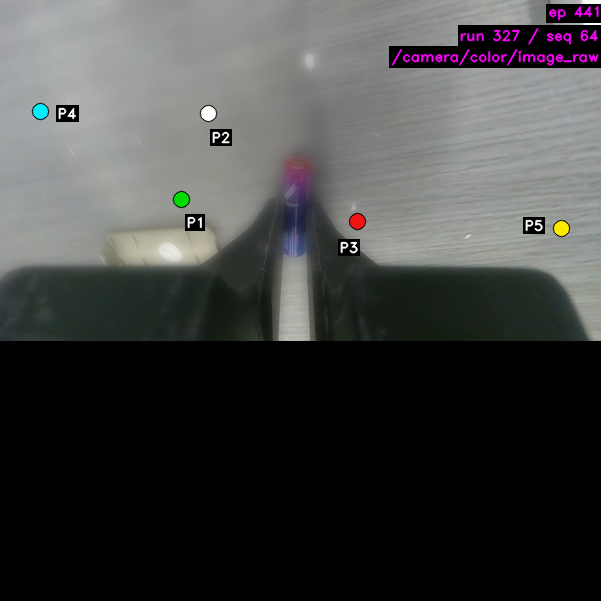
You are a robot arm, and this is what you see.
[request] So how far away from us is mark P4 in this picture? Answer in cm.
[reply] 15.1 centimetres.
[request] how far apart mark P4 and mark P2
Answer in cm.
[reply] 7.6 centimetres.
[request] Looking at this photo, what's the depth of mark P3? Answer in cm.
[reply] 15.2 centimetres.
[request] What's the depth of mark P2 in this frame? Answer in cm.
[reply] 14.1 centimetres.
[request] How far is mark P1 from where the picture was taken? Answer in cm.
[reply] 16.0 centimetres.
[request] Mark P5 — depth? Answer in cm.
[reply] 14.0 centimetres.
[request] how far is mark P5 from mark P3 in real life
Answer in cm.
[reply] 8.2 centimetres.
